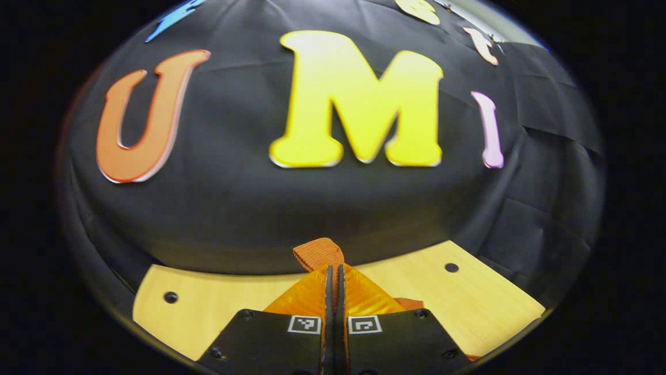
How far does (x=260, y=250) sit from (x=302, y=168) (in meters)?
0.22

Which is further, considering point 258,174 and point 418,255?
point 418,255

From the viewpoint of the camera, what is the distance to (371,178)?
0.34 meters

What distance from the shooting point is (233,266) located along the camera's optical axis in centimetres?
36.3

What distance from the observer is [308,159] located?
0.31m

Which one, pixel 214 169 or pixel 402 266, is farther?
pixel 402 266

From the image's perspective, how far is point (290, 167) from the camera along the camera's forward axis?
30.3 centimetres

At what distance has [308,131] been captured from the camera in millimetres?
293

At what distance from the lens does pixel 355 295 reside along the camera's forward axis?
0.290ft

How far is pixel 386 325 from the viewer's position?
0.05 meters

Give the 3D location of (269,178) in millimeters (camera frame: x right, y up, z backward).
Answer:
(-108, 18, -299)

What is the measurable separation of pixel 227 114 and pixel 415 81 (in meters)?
0.38

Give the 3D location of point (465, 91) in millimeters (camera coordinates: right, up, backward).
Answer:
(364, 306, -346)

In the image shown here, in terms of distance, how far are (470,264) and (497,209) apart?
34.3cm

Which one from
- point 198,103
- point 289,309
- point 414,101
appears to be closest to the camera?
point 289,309

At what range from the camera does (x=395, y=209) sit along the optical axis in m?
0.39

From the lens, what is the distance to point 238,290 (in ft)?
1.16

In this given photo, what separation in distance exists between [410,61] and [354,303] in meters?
0.47

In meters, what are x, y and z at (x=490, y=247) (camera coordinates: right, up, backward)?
(0.777, -0.338, -0.612)

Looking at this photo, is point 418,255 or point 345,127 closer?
point 345,127

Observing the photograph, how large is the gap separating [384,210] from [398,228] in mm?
89

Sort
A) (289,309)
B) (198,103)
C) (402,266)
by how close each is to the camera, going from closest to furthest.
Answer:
(289,309) → (198,103) → (402,266)

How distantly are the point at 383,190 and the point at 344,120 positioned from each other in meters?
0.17
